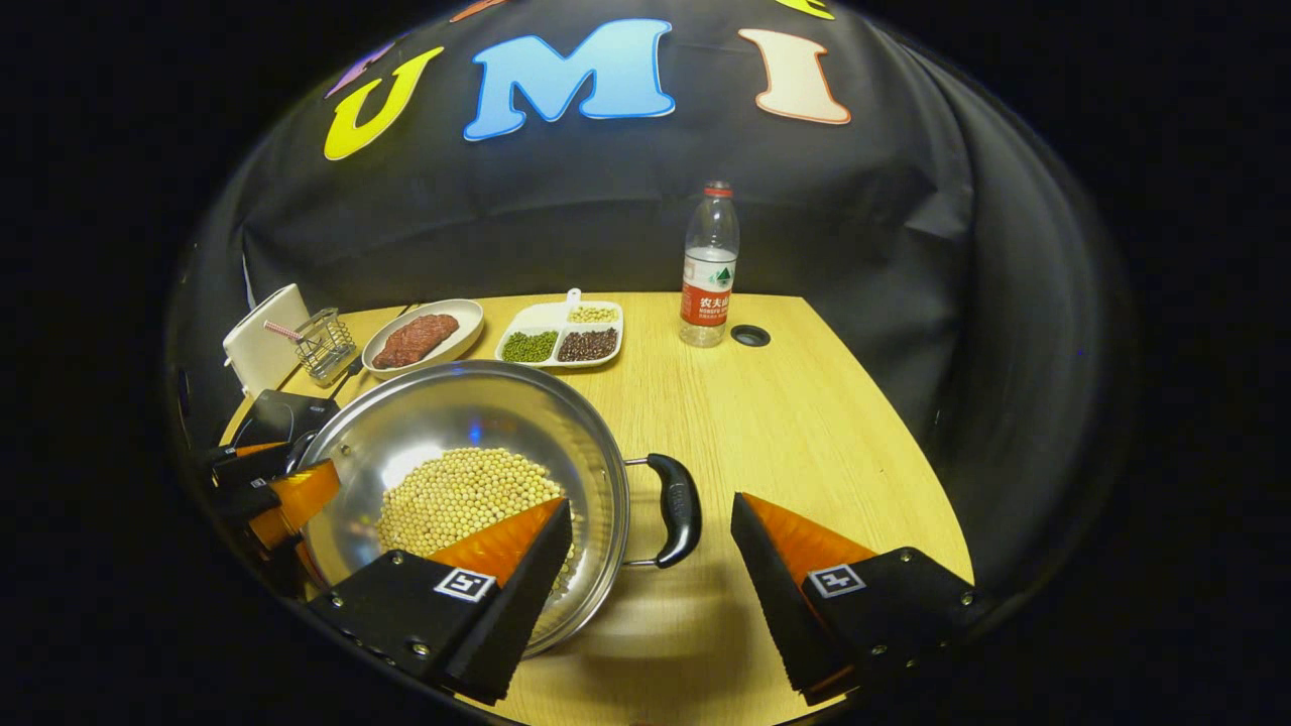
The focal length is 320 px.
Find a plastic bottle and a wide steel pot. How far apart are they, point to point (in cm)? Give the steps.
Plastic bottle: pixel (714, 225), depth ≈ 31.5 cm
Wide steel pot: pixel (486, 404), depth ≈ 24.7 cm
Offset across the image ≈ 29.7 cm
Depth offset = 31.5 - 24.7 = 6.8 cm
Straight-line distance = √(offset across the image² + depth offset²) = √(29.7² + 6.8²) = 30.5 cm
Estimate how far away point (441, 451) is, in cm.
23.9
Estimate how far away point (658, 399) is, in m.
0.324
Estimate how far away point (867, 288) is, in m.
0.481
